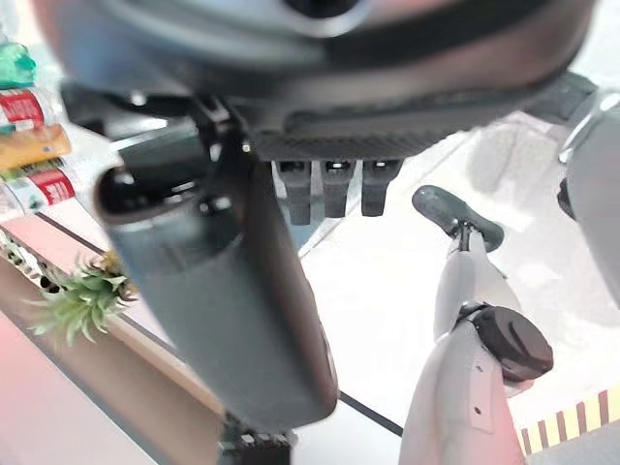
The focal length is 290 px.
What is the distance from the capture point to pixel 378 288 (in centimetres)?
80.6

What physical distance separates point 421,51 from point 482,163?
2.082ft

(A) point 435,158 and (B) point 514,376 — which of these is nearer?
(B) point 514,376

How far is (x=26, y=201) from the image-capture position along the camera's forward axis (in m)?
0.49

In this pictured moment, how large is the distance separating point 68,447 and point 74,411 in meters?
0.14

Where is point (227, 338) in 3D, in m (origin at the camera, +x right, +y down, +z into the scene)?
(-0.018, 0.022, 0.065)

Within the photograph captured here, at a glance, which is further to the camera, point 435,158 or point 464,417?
point 435,158

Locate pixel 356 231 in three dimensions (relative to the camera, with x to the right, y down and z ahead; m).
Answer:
(0.125, -0.026, 0.763)

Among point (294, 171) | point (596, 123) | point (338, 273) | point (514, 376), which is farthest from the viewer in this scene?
point (338, 273)

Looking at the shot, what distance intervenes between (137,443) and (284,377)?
1467 millimetres

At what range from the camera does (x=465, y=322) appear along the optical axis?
32.1 cm

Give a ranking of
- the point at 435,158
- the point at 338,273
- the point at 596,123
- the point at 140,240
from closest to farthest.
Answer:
1. the point at 140,240
2. the point at 596,123
3. the point at 435,158
4. the point at 338,273

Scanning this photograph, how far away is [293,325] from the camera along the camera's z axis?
73mm

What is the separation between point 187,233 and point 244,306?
0.02 metres

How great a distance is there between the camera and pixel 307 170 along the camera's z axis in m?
0.13

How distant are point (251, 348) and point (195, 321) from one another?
0.047 ft

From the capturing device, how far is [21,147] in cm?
47.1

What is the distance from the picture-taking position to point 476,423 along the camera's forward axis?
8.97 inches

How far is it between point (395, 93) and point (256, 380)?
69 millimetres

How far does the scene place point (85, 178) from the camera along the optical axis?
1.761 ft

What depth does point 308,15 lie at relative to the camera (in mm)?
42

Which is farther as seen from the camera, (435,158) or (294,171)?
(435,158)

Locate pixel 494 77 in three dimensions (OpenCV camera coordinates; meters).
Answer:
(0.032, -0.028, 0.050)
